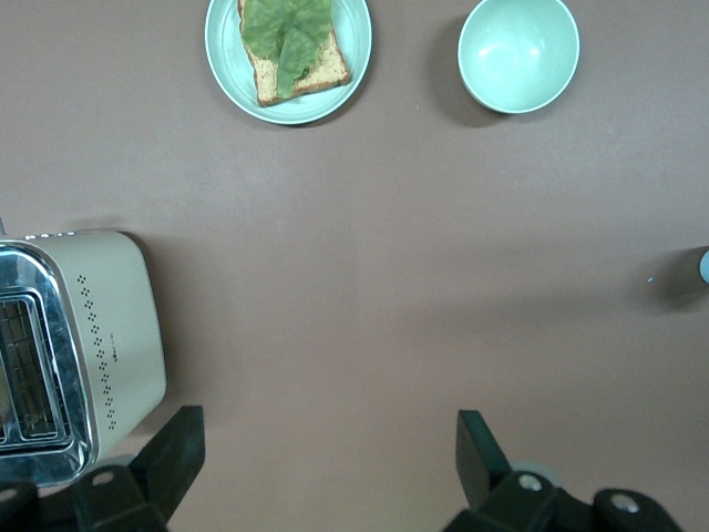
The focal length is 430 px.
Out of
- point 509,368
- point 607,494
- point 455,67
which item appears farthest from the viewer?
point 509,368

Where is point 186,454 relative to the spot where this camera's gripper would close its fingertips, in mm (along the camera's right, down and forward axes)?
(-45, -3, -27)

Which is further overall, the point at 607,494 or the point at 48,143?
the point at 48,143

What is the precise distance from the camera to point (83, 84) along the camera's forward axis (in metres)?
0.541

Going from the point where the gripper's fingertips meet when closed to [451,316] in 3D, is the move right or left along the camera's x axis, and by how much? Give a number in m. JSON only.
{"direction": "right", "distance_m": 0.136}

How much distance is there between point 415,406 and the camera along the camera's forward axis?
600 millimetres

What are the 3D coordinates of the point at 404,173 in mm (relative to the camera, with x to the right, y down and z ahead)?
(60, -125, 551)

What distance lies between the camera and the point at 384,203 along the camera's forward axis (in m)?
0.558

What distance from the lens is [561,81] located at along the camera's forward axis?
488 millimetres

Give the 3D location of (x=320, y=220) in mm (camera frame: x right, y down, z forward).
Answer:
(-49, -66, 562)

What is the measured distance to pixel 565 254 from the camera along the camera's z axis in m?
0.564

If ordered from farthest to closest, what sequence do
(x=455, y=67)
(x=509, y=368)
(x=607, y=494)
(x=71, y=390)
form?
1. (x=509, y=368)
2. (x=455, y=67)
3. (x=71, y=390)
4. (x=607, y=494)

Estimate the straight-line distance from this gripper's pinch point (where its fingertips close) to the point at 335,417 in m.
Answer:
0.464

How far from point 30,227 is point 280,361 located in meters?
0.380

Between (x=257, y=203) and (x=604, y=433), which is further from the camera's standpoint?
(x=604, y=433)

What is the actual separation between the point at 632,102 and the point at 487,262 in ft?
0.870

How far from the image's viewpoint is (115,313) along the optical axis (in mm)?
475

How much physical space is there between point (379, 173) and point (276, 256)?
173mm

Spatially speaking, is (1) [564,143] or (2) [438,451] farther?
(2) [438,451]

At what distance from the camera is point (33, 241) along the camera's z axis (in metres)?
0.419

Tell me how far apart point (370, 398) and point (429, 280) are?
18.4 cm

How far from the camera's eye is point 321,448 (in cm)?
61.3

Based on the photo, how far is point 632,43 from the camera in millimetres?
522

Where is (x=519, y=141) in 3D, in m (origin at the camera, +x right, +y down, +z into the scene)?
(0.204, -0.164, 0.543)

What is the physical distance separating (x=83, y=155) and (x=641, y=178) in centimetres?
72.3

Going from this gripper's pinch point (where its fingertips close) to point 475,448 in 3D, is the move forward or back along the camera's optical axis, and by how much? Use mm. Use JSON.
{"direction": "back", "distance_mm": 40}

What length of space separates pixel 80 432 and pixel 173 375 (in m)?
0.179
